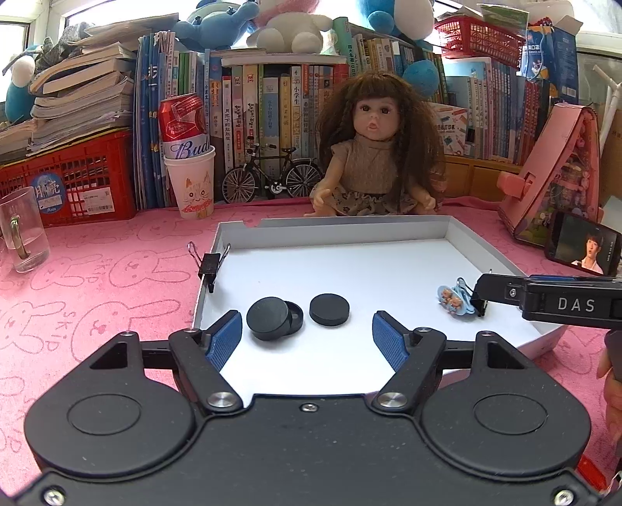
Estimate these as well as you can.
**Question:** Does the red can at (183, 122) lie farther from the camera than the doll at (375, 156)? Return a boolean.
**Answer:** False

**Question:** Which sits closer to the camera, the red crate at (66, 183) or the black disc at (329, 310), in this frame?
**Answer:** The black disc.

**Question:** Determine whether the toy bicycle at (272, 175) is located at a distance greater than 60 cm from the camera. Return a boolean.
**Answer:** False

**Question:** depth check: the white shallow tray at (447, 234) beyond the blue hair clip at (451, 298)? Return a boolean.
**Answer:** True

